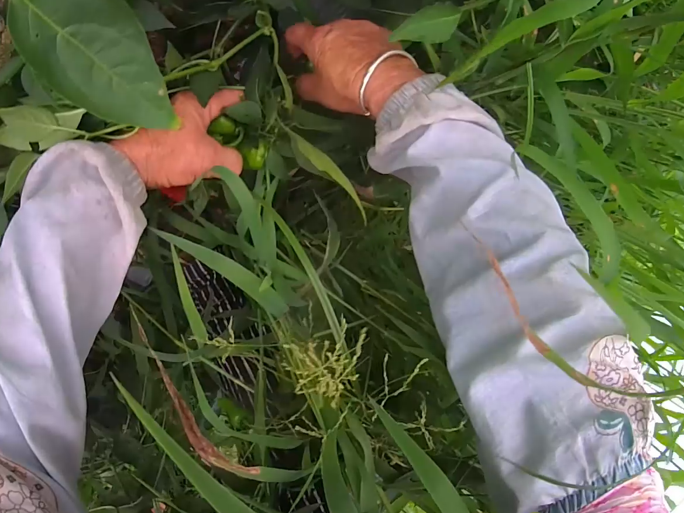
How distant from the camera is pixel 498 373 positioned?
6.72 inches

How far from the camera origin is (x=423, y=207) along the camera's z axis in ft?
0.772

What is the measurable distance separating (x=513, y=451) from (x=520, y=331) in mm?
64

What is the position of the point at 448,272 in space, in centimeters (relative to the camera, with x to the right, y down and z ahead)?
(7.3, 1.2, 24.0)

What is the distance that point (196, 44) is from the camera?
32.4cm

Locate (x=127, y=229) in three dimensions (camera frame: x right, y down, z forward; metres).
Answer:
(-0.124, -0.014, 0.182)

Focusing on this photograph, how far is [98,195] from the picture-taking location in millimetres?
176

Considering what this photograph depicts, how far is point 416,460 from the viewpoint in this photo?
0.138 meters

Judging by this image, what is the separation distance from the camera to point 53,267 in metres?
0.147

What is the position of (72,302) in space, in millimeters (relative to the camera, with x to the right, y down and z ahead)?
(-154, 30, 163)

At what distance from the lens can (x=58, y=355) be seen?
5.69 inches

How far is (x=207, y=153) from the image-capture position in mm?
233

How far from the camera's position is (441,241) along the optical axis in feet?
0.772
